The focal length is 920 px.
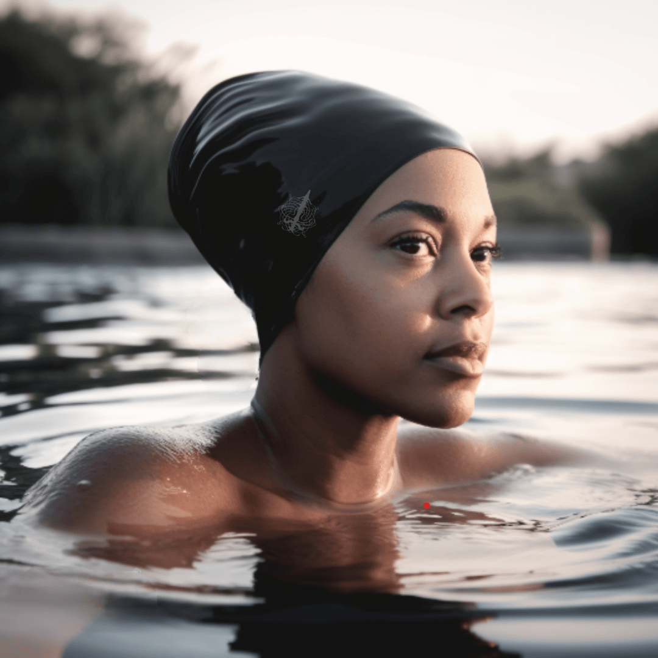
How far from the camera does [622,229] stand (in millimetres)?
27359

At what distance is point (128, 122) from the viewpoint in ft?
57.0

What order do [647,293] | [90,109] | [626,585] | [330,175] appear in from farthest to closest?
[90,109] → [647,293] → [330,175] → [626,585]

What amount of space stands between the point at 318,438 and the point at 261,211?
618 mm

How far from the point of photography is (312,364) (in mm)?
2316

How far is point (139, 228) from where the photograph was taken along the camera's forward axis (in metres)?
17.9

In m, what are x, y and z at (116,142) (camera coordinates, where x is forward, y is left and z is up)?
(16.97, 3.93, 3.44)

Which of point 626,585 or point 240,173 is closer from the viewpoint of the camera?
point 626,585

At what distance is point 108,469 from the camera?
6.96ft

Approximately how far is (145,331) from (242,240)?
15.0 feet

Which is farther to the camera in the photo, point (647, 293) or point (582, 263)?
point (582, 263)

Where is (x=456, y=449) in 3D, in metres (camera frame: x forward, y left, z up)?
(3.10, -0.43, -0.41)

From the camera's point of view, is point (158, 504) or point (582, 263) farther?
point (582, 263)

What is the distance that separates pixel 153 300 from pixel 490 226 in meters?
7.29

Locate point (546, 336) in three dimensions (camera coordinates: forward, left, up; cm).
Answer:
(716, -170, -6)

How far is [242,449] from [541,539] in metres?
0.81

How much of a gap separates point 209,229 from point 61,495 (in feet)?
2.80

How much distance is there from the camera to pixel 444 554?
2186mm

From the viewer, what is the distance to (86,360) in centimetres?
536

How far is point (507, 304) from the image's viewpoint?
959cm

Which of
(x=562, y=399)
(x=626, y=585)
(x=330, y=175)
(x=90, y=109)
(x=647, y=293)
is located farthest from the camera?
(x=90, y=109)

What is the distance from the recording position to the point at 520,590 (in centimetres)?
191

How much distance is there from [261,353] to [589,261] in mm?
18681
